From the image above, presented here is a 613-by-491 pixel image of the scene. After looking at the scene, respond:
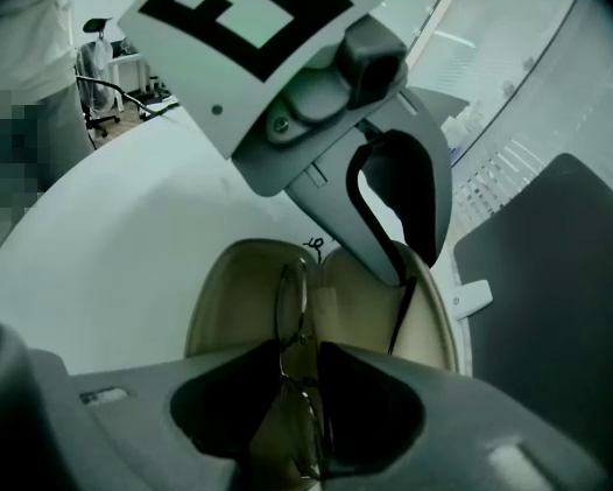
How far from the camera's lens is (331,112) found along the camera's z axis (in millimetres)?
80

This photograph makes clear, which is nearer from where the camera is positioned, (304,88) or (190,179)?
(304,88)

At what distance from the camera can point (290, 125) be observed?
0.272 feet

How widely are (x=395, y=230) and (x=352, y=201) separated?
191mm

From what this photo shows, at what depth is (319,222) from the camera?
10.7 centimetres

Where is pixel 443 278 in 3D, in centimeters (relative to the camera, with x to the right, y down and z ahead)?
(21.1, 4.9, 23.2)

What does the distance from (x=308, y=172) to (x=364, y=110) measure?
0.168 ft

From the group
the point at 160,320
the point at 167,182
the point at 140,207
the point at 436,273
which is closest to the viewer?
the point at 160,320

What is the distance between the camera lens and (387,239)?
0.376 ft

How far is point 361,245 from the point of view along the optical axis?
0.112 meters

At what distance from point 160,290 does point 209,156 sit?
0.169 meters

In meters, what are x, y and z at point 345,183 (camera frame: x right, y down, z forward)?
(0.023, -0.037, 0.102)

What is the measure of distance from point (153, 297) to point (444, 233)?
0.219 metres

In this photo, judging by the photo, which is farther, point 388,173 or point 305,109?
point 388,173

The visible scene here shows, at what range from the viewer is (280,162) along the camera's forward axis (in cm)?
9.5

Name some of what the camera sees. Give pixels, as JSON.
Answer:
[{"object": "thin-framed glasses", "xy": [293, 303]}, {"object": "case", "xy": [241, 292]}]

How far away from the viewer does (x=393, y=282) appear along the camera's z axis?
120 millimetres

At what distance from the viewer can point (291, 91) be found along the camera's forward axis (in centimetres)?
7.3
